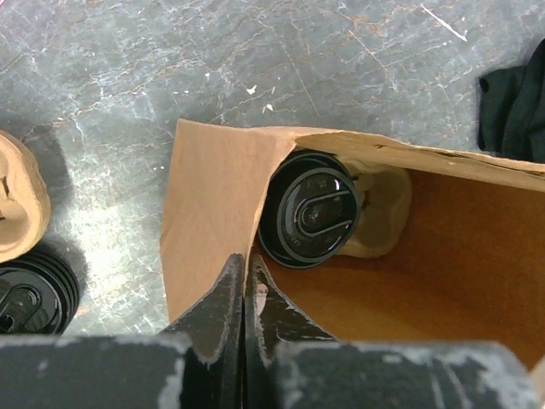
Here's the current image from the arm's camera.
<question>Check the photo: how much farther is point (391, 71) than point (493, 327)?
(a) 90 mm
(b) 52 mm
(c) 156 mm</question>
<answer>c</answer>
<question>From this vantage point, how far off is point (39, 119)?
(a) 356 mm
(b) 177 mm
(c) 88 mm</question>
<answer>a</answer>
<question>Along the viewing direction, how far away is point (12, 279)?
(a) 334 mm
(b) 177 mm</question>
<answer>a</answer>
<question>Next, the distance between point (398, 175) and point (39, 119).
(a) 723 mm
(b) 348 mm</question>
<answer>b</answer>
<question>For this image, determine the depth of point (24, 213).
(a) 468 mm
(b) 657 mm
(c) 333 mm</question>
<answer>c</answer>
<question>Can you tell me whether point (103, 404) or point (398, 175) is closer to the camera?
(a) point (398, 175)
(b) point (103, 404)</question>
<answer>b</answer>
